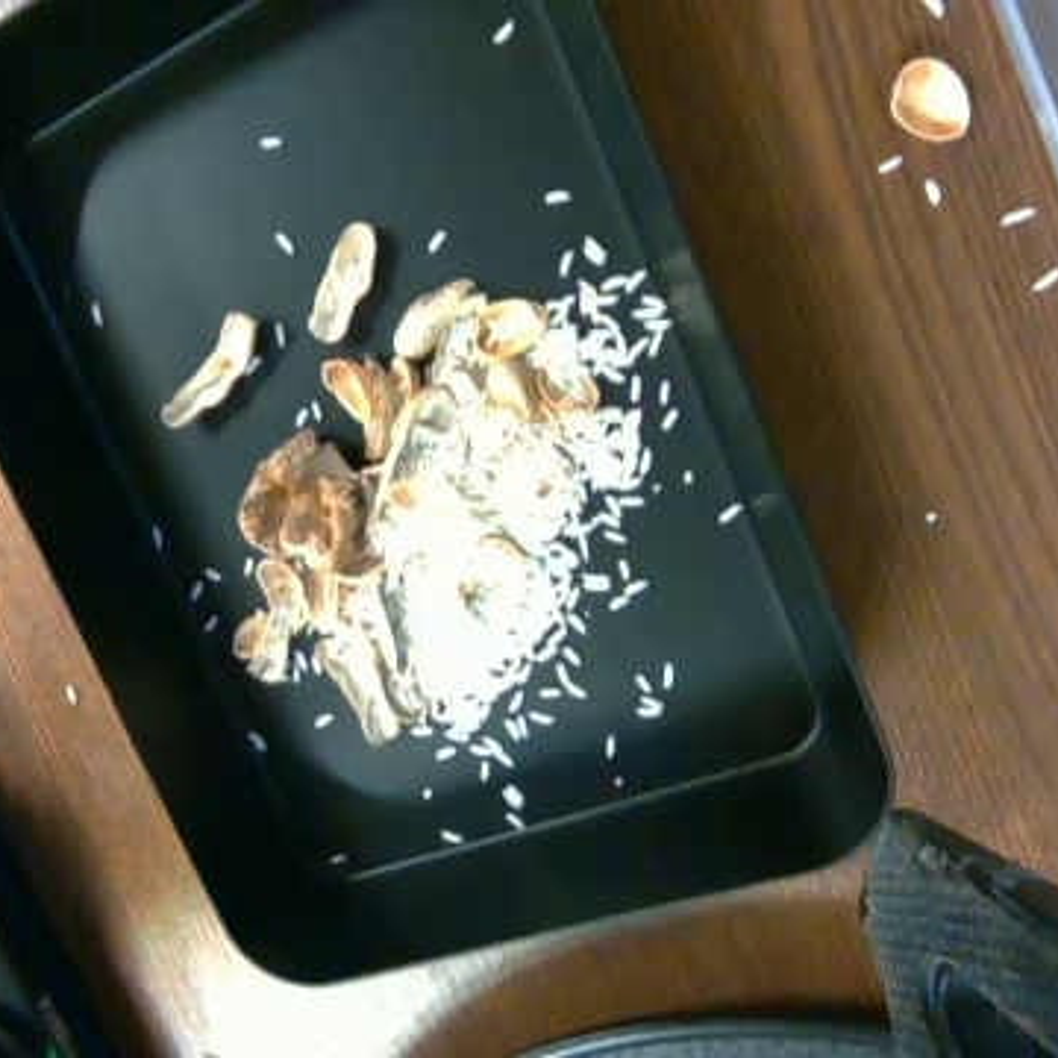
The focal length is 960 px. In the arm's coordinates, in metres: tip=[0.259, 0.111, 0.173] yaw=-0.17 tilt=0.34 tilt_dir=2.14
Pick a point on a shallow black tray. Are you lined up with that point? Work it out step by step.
Shallow black tray: at (77, 186)
Spot straight below the gripper: (557, 528)
Offset right in the picture ~ -0.143 m
Offset up in the picture ~ 0.093 m
Picture right, in the arm's axes = (cos(yaw), sin(yaw)) = (cos(-0.17), sin(-0.17)) = (0.986, -0.169)
Picture up, in the arm's axes = (-sin(yaw), cos(yaw)) = (0.169, 0.986)
Move = offset right * picture right + offset up * picture up = -0.143 * (0.986, -0.169) + 0.093 * (0.169, 0.986) = (-0.125, 0.116) m
Target = tip + move = (0.259, 0.111) + (-0.125, 0.116) = (0.134, 0.227) m
Length of the move = sqrt((-0.125)**2 + 0.116**2) = 0.171 m
Lined up (within 0.02 m)? 0.171 >= 0.02, so no
